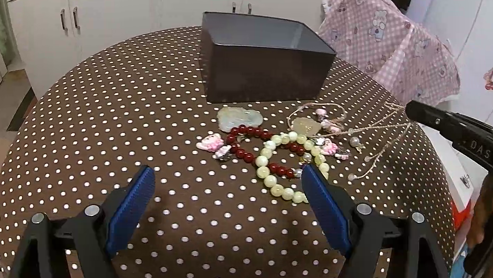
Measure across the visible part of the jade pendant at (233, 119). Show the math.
True span ≈ 4.3 cm
Edge pixels: (217, 118), (262, 121)
Apparent span = sqrt((262 - 217)^2 + (121 - 118)^2) = 45 px
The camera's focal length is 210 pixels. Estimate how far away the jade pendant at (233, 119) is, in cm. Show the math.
Depth = focal length * true span / apparent span = 210 * 4.3 / 45 = 20.1 cm
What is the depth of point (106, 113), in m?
0.188
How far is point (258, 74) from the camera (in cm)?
20.8
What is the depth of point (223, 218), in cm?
13.7
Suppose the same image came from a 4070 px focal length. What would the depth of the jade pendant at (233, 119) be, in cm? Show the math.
Depth = focal length * true span / apparent span = 4070 * 4.3 / 45 = 388.9 cm
